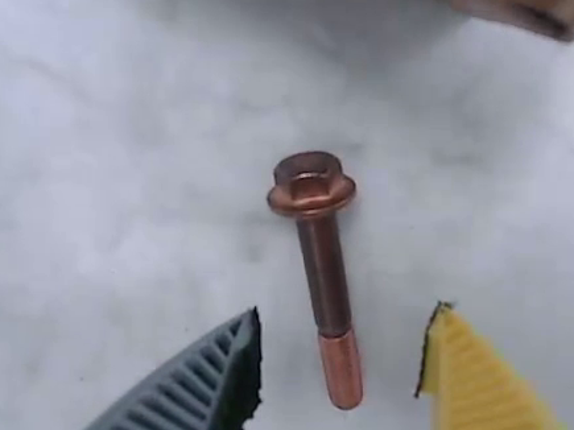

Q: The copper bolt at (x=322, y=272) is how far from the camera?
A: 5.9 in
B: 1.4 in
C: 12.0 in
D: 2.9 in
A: A: 5.9 in
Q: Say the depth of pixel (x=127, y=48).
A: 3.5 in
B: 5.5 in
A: B: 5.5 in
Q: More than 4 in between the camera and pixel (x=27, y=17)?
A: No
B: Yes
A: B: Yes
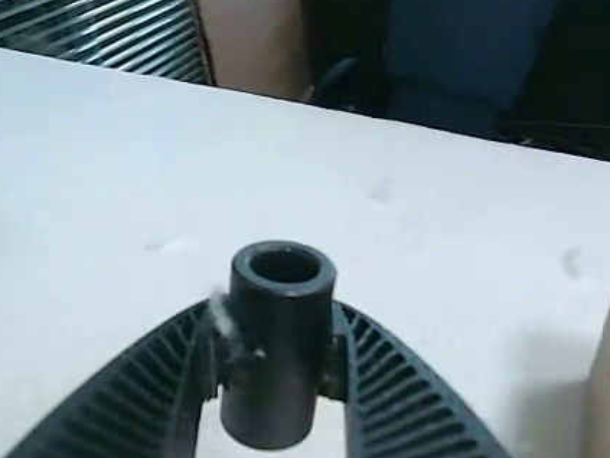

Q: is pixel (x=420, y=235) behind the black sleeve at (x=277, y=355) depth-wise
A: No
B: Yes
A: B: Yes
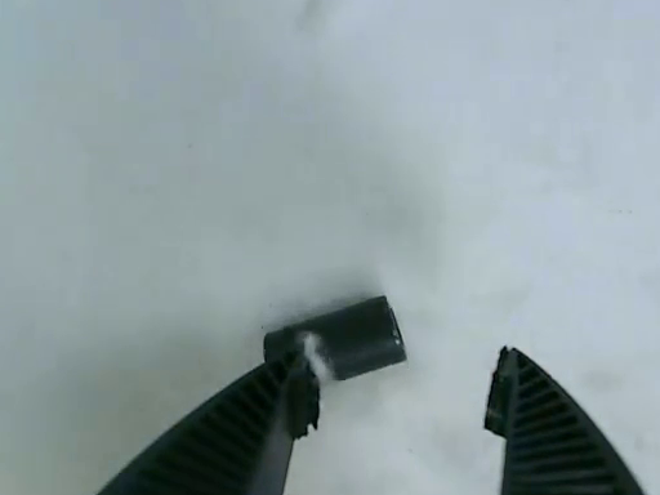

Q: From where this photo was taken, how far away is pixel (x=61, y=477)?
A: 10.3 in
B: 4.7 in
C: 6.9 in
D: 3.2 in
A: C: 6.9 in
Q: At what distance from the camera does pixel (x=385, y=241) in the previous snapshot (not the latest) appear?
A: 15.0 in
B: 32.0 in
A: A: 15.0 in
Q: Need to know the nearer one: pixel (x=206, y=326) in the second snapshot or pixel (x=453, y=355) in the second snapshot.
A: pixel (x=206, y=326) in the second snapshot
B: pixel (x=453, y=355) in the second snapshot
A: A: pixel (x=206, y=326) in the second snapshot
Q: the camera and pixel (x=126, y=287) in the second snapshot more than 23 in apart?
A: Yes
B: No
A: B: No
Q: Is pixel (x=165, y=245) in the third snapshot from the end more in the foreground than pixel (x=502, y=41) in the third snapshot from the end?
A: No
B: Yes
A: A: No
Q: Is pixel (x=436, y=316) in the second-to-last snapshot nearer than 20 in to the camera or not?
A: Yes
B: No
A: A: Yes
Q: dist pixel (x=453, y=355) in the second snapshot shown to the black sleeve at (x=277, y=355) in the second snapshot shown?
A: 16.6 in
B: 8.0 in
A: B: 8.0 in
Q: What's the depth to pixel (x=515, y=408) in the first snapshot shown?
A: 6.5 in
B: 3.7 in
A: B: 3.7 in
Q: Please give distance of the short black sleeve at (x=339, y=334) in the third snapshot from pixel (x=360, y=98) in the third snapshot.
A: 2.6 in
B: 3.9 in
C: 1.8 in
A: A: 2.6 in
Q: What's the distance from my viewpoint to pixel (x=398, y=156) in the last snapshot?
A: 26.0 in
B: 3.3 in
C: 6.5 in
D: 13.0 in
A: C: 6.5 in
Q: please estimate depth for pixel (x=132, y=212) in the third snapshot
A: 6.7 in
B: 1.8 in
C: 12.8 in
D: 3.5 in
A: A: 6.7 in
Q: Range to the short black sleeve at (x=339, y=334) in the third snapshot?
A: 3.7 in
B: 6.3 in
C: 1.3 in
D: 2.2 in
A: B: 6.3 in
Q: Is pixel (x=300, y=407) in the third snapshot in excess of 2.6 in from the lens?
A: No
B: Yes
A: B: Yes
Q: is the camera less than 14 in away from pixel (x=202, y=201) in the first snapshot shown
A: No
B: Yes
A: B: Yes
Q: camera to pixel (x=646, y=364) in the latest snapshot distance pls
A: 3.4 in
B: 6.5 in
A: B: 6.5 in
